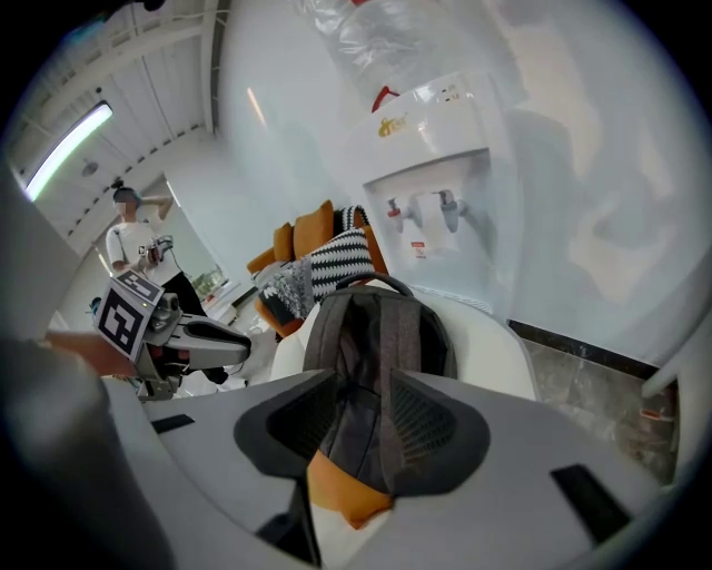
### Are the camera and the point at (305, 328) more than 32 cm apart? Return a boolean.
True

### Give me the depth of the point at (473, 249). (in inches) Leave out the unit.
10.4

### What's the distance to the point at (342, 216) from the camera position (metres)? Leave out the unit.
0.874

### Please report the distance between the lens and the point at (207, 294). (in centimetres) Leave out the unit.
226.1

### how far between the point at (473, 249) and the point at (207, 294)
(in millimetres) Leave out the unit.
3451

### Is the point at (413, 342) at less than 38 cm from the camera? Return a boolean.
True

